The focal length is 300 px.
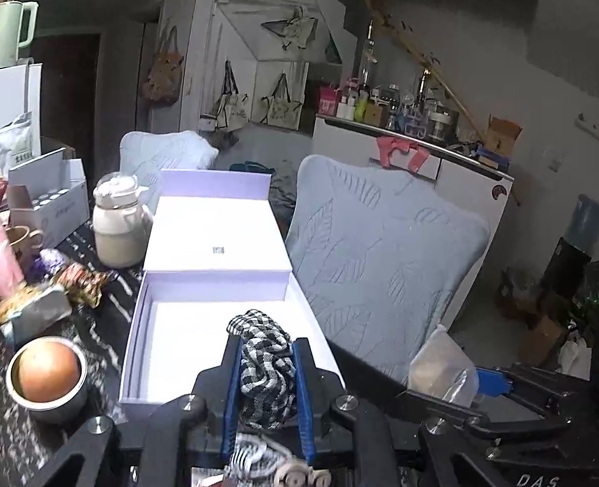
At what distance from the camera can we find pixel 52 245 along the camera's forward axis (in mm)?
464

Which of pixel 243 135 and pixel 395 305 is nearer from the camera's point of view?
pixel 395 305

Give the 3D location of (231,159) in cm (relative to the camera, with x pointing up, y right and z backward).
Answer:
(65.6, -51.5, -223.2)

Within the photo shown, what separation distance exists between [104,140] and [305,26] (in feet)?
8.569

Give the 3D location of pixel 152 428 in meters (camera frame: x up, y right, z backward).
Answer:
(-0.047, -0.036, -0.059)

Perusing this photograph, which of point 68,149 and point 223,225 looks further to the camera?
point 68,149

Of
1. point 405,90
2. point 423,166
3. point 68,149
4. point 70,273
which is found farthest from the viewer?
point 405,90

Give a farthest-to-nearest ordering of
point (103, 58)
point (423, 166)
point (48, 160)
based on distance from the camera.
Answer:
point (103, 58)
point (423, 166)
point (48, 160)

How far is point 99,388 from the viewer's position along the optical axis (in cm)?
25.6

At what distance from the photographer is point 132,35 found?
2.252 m

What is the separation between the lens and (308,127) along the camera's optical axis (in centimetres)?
245.3

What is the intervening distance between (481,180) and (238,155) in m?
1.742

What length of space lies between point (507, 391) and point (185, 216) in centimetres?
51.8

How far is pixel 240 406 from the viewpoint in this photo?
8.8 centimetres

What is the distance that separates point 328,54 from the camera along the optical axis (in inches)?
99.45

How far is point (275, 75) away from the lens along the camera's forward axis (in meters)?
2.252

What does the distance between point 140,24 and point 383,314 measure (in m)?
3.386

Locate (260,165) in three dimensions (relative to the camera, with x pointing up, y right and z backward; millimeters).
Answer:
(618, -296, -2313)

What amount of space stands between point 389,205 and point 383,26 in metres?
1.742

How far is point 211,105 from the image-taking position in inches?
74.62

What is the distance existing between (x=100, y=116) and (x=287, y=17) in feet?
8.088

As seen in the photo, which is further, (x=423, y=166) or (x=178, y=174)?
(x=423, y=166)

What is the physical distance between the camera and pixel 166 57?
69.43 inches
